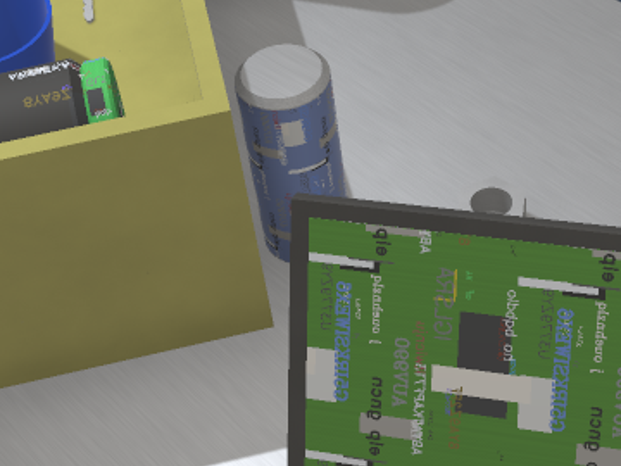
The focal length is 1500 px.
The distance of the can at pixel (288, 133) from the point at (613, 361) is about 0.233 m.
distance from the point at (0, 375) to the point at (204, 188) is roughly 0.174 m
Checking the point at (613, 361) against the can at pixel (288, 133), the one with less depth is the point at (613, 361).
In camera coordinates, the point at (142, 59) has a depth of 1.042 m.
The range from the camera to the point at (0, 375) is 0.853 m.
